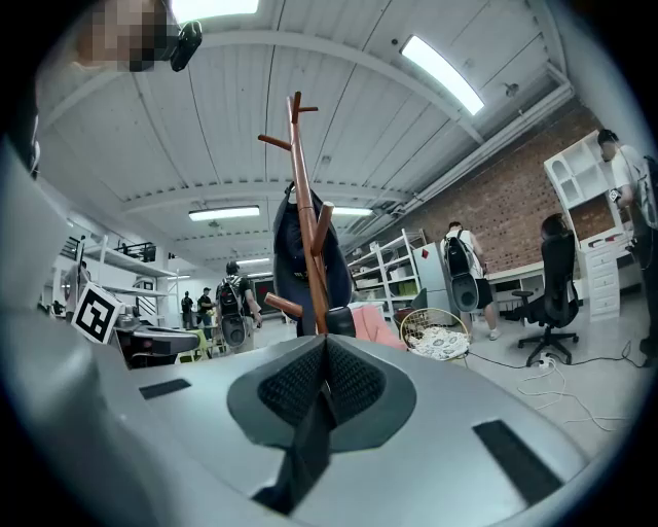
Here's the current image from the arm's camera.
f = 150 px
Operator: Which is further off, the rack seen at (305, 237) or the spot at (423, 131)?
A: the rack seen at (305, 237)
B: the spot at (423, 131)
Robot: B
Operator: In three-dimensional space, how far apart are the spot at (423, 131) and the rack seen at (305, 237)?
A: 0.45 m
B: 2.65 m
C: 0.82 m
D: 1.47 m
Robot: B
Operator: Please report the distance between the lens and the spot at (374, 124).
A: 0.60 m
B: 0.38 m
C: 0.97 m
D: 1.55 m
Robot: D
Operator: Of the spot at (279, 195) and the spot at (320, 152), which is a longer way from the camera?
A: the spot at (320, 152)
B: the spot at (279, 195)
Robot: B
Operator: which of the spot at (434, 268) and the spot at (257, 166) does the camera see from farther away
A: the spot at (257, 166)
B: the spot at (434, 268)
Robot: B
